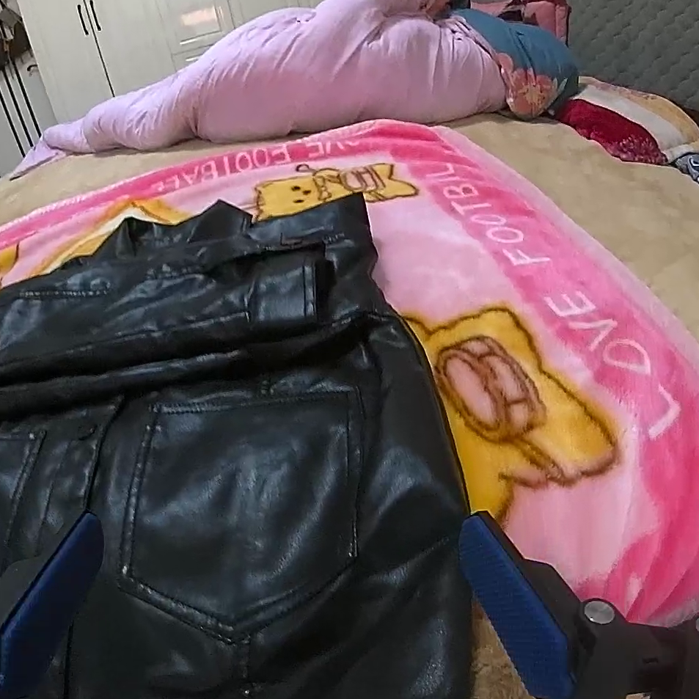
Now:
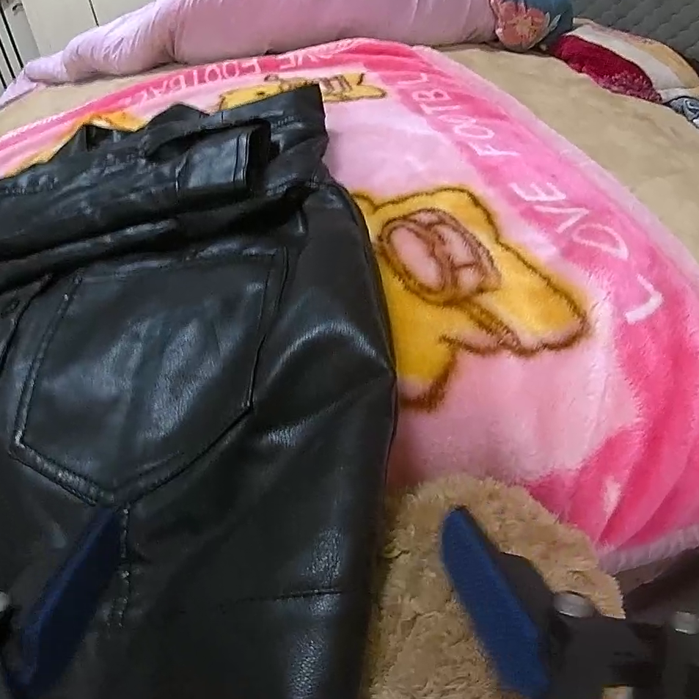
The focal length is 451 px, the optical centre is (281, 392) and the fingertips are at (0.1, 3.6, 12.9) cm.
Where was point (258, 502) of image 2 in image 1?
[369, 632]
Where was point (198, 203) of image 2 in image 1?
[268, 335]
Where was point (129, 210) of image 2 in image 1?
[199, 338]
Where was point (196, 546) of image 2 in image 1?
[315, 669]
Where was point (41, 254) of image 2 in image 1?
[110, 373]
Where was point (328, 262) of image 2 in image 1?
[409, 416]
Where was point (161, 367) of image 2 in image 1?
[261, 509]
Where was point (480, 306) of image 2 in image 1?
[531, 443]
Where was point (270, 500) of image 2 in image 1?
[383, 635]
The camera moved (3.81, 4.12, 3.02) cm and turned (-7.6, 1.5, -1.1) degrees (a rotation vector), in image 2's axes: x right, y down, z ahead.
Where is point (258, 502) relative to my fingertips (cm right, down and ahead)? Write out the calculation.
Same point in image 1: (369, 632)
Lens distortion: too large to triangulate
Depth ≈ 14.3 cm
Right of the camera = (x − centre x) × depth ÷ focal length = (258 − 281) × 14.3 ÷ 451 = -0.7 cm
Down from the camera = (y − centre y) × depth ÷ focal length = (502 − 392) × 14.3 ÷ 451 = 3.5 cm
Offset = (right, down, depth) − fingertips = (-0.7, 3.5, 14.3) − (0.1, 3.6, 12.9) = (-0.8, -0.1, 1.4) cm
Between the fingers? maybe
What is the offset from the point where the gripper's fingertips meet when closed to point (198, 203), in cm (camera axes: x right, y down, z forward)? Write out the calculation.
Same point in image 1: (268, 335)
Lens distortion: too large to triangulate
Depth ≈ 26.5 cm
Right of the camera ≈ -5.3 cm
Down from the camera ≈ -12.0 cm
Offset = (right, down, depth) − fingertips = (-5.3, -12.0, 26.5) − (0.1, 3.6, 12.9) = (-5.4, -15.6, 13.6) cm
Between the fingers? no
